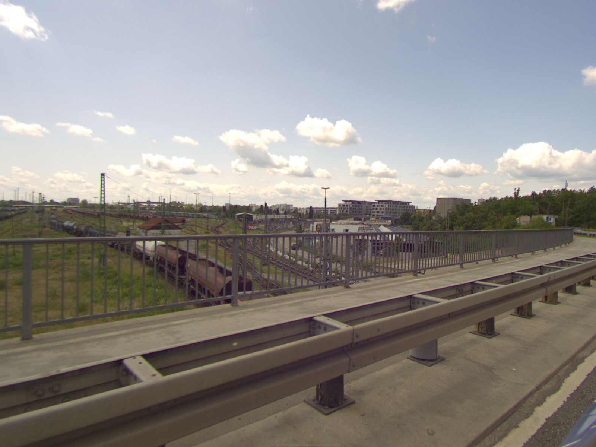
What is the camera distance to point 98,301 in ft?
125

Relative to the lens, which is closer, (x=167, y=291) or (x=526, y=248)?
(x=526, y=248)

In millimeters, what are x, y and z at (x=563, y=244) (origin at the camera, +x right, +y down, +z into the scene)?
(14499, 1114, 19728)

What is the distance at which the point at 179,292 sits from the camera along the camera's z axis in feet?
141

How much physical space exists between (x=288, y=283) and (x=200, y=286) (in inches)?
590

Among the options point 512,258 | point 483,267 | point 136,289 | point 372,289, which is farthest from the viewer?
point 372,289

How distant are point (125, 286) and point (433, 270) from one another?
42518 millimetres

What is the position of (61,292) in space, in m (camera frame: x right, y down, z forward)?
(-27.00, 7.60, 43.25)

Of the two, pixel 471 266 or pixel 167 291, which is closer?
pixel 471 266

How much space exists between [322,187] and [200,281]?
16367 millimetres

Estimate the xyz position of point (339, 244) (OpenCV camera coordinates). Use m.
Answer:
(0.74, 0.36, 6.61)

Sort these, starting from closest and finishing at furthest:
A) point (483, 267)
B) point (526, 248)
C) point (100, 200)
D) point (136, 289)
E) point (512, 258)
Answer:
point (483, 267) → point (512, 258) → point (526, 248) → point (136, 289) → point (100, 200)

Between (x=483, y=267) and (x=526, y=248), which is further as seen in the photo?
(x=526, y=248)

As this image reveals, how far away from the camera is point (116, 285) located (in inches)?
1769

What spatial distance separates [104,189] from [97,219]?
4204mm

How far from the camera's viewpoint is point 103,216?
52520 millimetres

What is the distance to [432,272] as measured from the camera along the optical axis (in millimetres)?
9061

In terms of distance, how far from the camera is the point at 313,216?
63363 millimetres

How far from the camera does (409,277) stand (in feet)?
26.6

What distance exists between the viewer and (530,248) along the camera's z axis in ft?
46.3

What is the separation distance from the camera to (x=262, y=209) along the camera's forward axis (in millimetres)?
67576

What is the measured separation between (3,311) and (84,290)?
24.9ft

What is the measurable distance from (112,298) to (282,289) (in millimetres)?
19305
